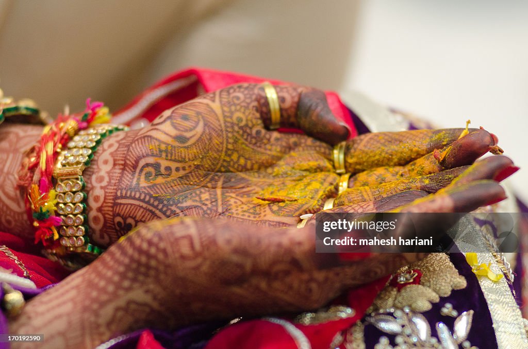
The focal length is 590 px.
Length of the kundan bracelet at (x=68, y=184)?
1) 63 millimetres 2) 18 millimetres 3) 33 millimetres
1

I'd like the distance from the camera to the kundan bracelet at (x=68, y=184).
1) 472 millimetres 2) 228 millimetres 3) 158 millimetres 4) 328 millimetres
2

